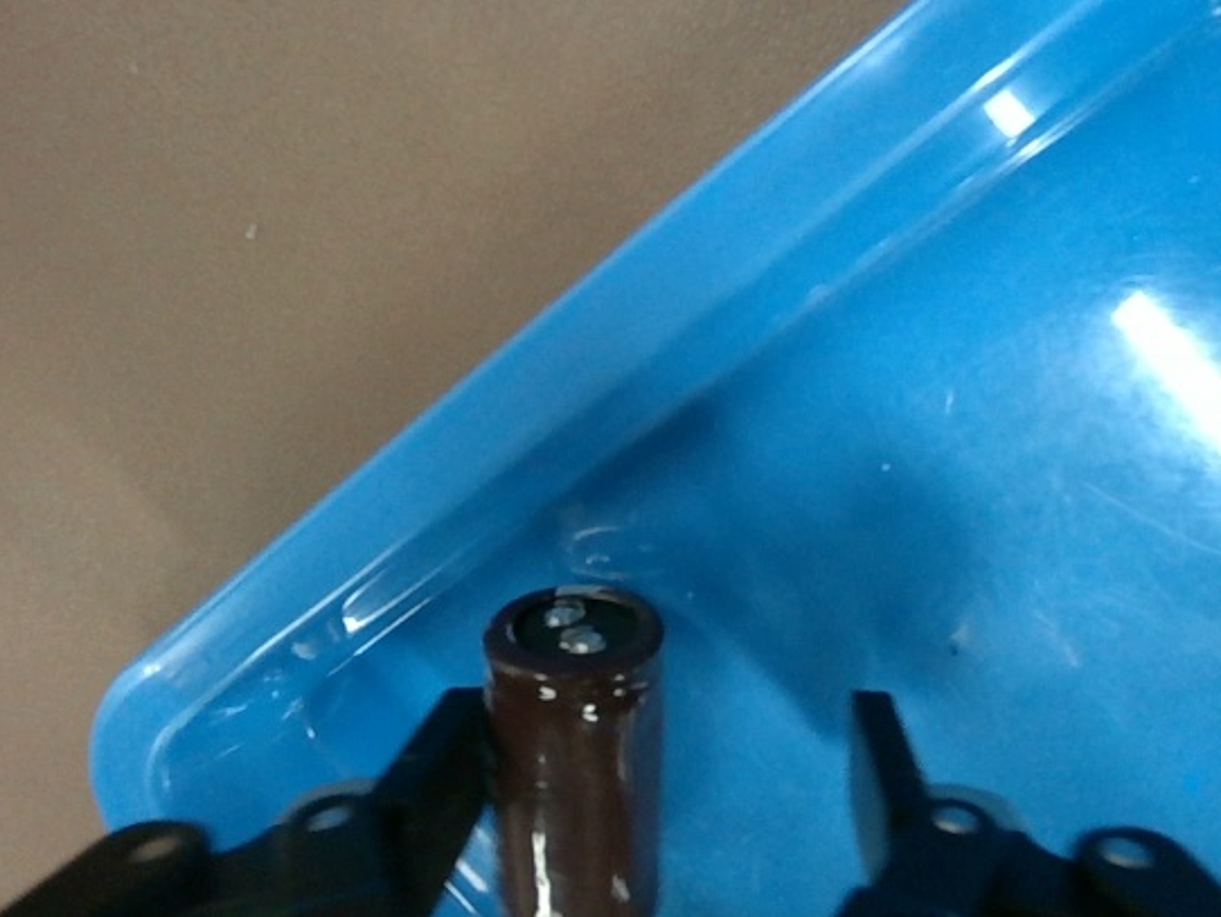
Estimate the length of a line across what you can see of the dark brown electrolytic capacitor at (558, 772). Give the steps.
True size ≈ 2.4 cm
Edges: (496, 772), (658, 772)
Size in pixels = 658 - 496 = 162 px
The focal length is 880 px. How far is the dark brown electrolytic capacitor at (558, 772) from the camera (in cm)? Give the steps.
Distance from the camera = focal length · true size / size in pixels = 880 · 2.4 / 162 = 13.0 cm
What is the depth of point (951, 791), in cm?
11.9
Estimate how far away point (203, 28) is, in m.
0.14
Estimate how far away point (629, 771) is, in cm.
12.8
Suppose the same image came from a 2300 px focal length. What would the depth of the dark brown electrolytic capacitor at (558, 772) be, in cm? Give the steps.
Distance from the camera = focal length · true size / size in pixels = 2300 · 2.4 / 162 = 34.1 cm
